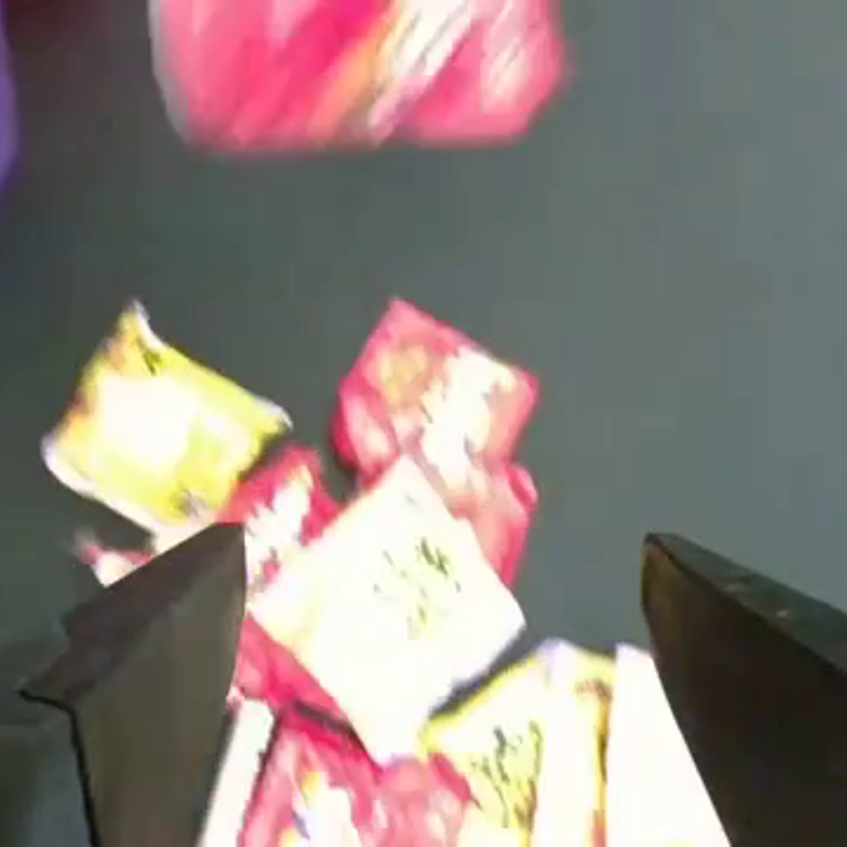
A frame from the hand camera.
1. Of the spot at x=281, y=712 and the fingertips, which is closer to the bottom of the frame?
the spot at x=281, y=712
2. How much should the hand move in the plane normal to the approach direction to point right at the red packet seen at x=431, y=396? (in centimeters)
0.9 cm right; 4.7 cm down
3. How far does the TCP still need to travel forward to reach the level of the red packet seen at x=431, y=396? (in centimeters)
21.3 cm
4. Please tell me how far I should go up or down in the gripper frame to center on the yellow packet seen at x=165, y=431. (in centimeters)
4.9 cm down
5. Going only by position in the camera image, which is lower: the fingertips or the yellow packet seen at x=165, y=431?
the fingertips
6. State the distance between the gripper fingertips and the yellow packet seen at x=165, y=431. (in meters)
0.206 m
